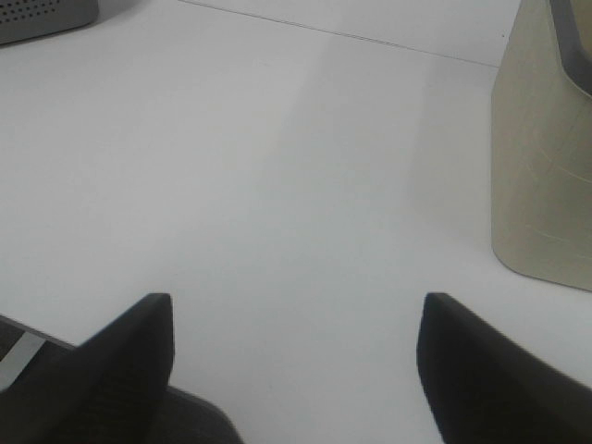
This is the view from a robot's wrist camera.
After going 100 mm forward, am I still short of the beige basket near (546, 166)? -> yes
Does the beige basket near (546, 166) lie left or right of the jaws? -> right
